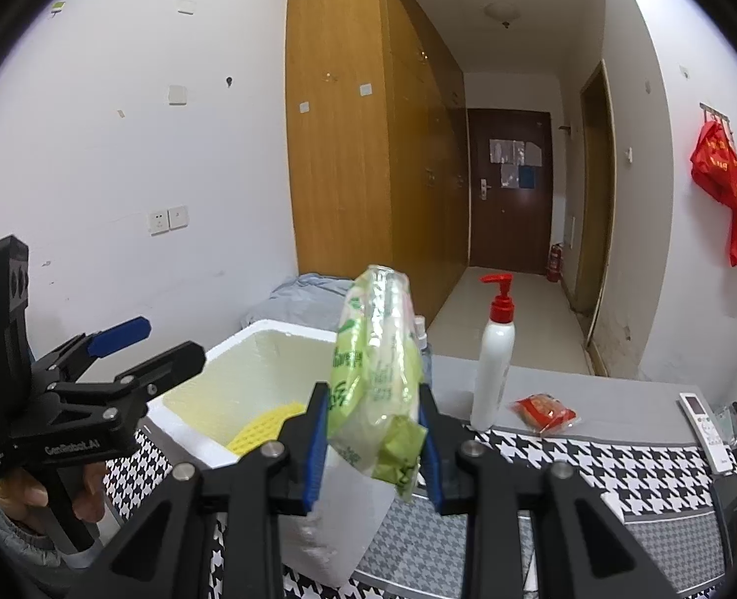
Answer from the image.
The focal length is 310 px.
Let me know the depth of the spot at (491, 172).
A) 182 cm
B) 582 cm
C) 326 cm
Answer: C) 326 cm
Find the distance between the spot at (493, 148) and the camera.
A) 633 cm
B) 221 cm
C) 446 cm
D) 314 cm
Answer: D) 314 cm
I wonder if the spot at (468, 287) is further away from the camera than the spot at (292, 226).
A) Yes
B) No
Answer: A) Yes
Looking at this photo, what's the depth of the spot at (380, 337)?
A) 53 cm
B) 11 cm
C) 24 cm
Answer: B) 11 cm
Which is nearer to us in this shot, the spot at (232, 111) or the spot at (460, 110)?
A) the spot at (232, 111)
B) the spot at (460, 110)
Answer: A) the spot at (232, 111)
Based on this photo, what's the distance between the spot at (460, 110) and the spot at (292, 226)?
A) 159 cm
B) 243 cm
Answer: B) 243 cm
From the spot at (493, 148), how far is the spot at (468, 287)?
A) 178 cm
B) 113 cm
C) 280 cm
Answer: A) 178 cm
